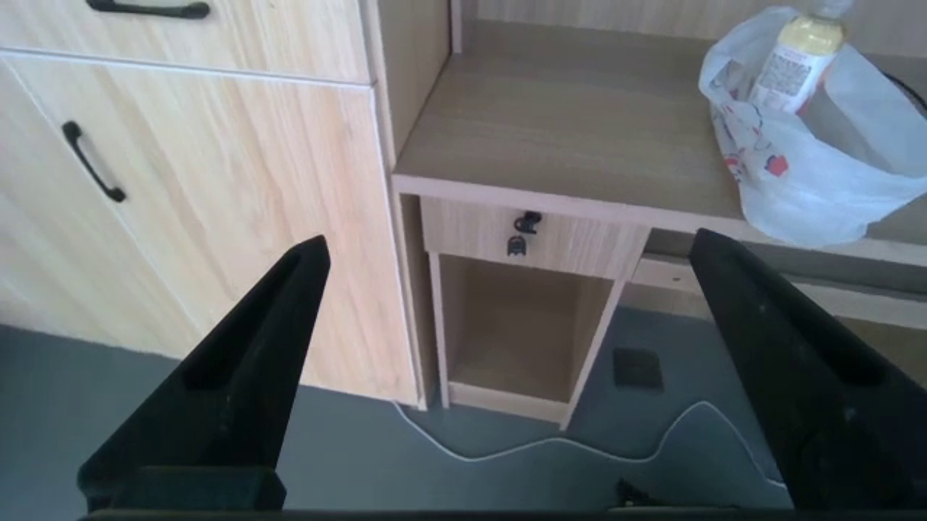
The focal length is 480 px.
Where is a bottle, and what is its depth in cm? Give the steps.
Position in the image: (813, 36)
Opposite edges: (778, 38), (827, 66)
Size in the image = √((827 - 778)² + (66 - 38)²) = 56 px
True size ≈ 5.9 cm
Depth = focal length · true size / size in the image = 480 · 5.9 / 56 = 50.6 cm
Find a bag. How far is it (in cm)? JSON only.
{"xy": [829, 167], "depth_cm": 41.8}
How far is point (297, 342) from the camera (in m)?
0.11
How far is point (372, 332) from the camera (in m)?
0.79
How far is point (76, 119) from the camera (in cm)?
55.8
